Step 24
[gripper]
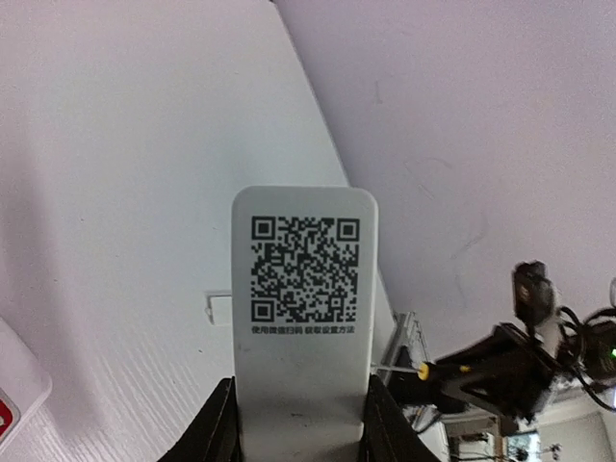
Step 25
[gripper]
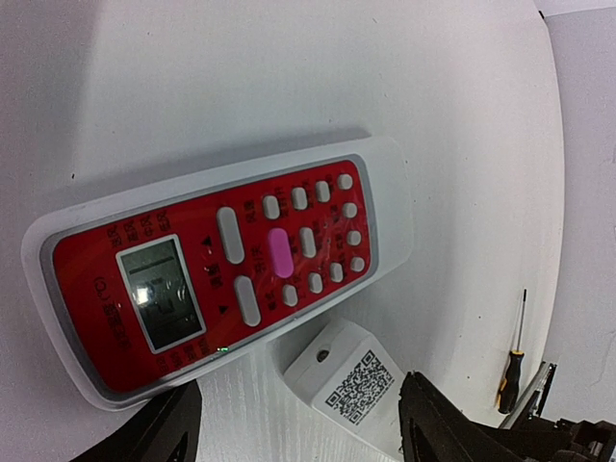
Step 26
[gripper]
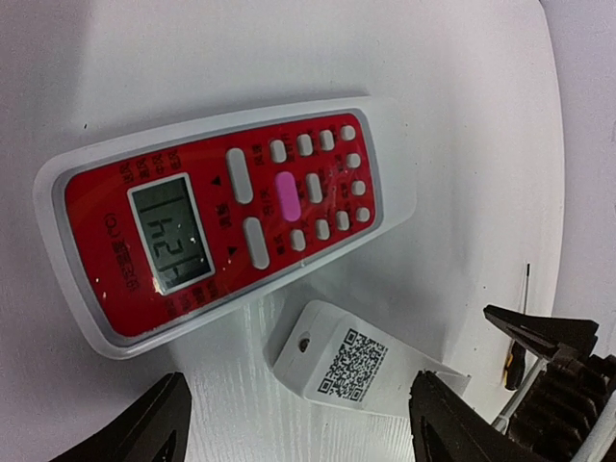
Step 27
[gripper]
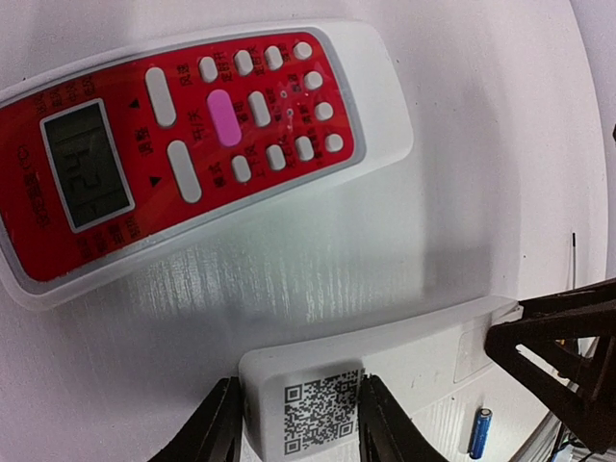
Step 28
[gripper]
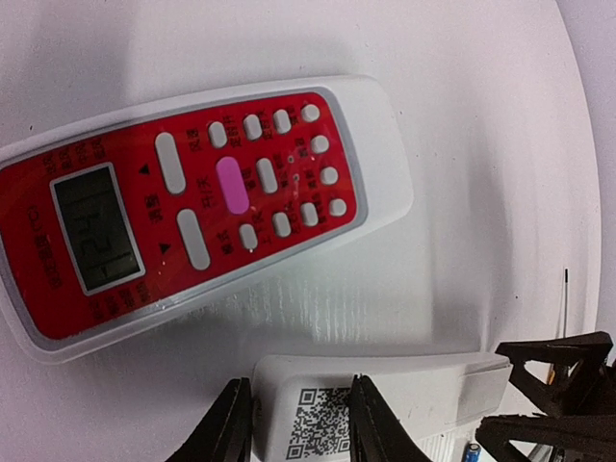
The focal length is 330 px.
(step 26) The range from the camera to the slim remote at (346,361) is 4.3 inches.
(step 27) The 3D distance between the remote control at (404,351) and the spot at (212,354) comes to 2.5 inches.
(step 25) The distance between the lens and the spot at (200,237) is 3.1 inches.
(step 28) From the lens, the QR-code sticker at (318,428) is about 3.5 inches away.
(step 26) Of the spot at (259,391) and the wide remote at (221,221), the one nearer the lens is the wide remote at (221,221).
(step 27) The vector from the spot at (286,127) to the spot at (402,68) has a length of 3.1 inches.
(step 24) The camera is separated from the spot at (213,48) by 13.5 inches.
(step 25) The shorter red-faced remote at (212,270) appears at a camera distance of 3.2 inches.
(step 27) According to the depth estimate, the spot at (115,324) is 3.1 inches from the camera.
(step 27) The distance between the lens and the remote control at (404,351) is 4.0 inches.
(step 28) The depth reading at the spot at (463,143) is 6.3 inches.
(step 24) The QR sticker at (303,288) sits 3.2 inches from the camera.
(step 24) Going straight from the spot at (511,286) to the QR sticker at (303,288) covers 25.0 inches.
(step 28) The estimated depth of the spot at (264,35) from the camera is 4.1 inches.
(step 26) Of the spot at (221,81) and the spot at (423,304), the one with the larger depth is the spot at (423,304).
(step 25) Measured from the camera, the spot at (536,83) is 13.2 inches away.
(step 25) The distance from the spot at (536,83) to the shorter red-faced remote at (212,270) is 18.7 inches.
